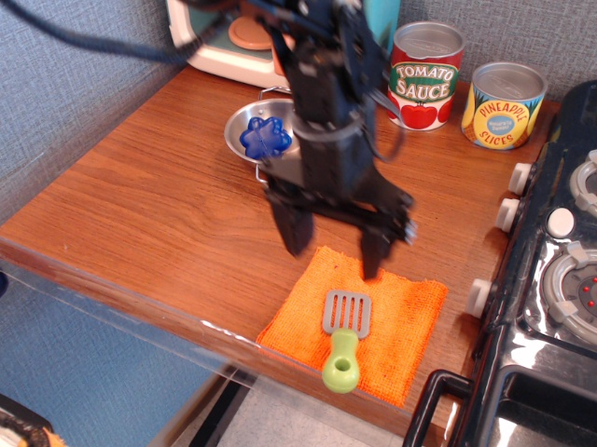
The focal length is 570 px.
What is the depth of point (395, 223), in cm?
33.0
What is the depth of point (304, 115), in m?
0.297
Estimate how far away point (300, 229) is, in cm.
37.6
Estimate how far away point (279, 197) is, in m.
0.353
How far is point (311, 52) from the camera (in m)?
0.288
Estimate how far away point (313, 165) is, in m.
0.318
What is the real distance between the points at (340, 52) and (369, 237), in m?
0.106
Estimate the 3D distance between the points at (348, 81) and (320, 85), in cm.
1.5
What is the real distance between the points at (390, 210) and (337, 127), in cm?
6.5
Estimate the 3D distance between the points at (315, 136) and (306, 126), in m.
0.011
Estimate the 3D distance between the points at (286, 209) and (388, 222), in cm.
6.5
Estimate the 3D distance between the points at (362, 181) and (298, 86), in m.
0.075
